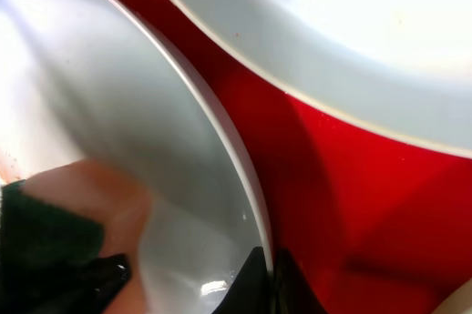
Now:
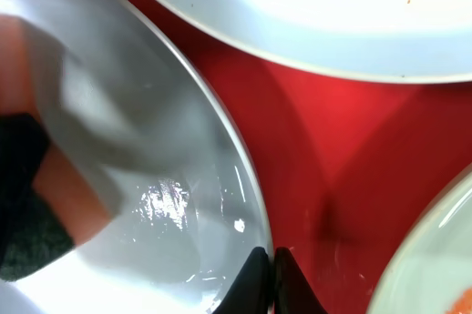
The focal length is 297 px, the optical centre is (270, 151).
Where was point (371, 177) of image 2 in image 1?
[409, 233]
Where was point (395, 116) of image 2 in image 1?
[448, 174]
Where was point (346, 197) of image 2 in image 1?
[378, 247]
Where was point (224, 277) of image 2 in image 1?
hidden
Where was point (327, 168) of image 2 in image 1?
[361, 215]
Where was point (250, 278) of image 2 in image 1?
on the gripper
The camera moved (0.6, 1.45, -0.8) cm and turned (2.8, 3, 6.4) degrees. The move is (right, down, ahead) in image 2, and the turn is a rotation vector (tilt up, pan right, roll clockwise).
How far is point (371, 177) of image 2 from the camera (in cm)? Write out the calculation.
In image 1: (409, 233)
Lens distortion: small
Corrected for the turn = (409, 233) rotated by (-2.8, -3, -6.4) degrees = (401, 232)
Parallax in y = 232 − 177 = 55 px
Pixels from centre = 232 − 151 = 81 px
Depth = (focal length × move down − pixels from centre × move ahead) / parallax = (297 × 1.45 − 81 × (-0.8)) / 55 = (430.65 − (-64.8)) / 55 = 495.45 / 55 = 9.0 cm
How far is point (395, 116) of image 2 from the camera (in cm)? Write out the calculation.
In image 1: (448, 174)
Lens distortion: small
Corrected for the turn = (448, 174) rotated by (-2.8, -3, -6.4) degrees = (430, 169)
Parallax in y = 169 − 116 = 53 px
Pixels from centre = 169 − 151 = 18 px
Depth = (focal length × move down − pixels from centre × move ahead) / parallax = (297 × 1.45 − 18 × (-0.8)) / 53 = (430.65 − (-14.4)) / 53 = 445.05 / 53 = 8.4 cm
